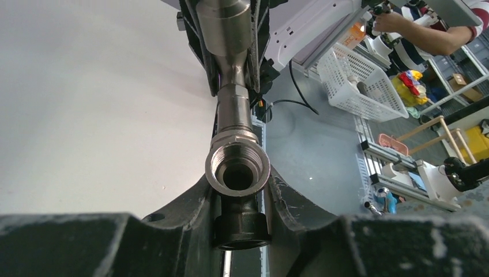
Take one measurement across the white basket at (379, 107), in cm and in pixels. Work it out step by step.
Real size ≈ 37.8 cm
Edges: (317, 64), (407, 115)
Size in pixels = √((407 - 317)² + (115 - 64)²) = 103 px
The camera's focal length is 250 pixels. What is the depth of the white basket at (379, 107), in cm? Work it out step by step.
Depth = focal length · real size / size in pixels = 250 · 37.8 / 103 = 91.7 cm
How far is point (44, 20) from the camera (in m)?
0.467
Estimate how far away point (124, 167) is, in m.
0.406
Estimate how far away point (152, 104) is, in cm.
49.4
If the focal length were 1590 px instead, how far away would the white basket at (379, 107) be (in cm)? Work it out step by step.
Depth = focal length · real size / size in pixels = 1590 · 37.8 / 103 = 583.5 cm
